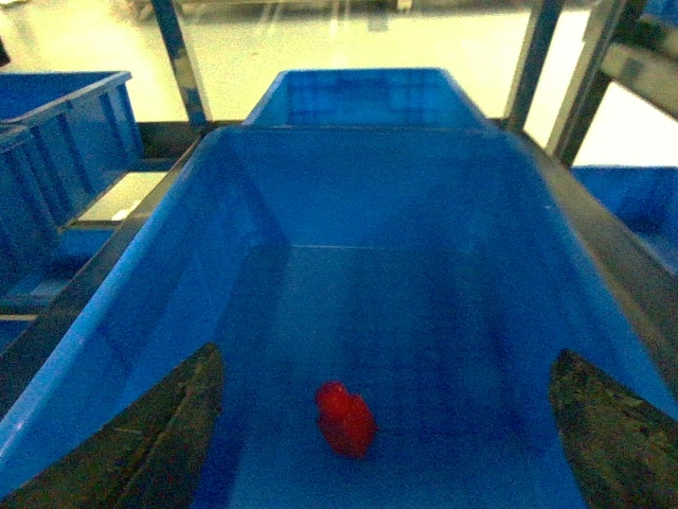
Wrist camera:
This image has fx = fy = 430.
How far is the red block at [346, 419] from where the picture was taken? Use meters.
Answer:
Around 0.32 m.
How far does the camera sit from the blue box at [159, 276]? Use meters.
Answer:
Around 0.32 m.
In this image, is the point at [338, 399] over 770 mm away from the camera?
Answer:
No.
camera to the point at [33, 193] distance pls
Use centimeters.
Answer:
Around 58 cm.
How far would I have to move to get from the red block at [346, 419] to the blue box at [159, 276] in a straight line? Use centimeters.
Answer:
Around 18 cm.
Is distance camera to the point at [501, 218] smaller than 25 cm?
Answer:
No.
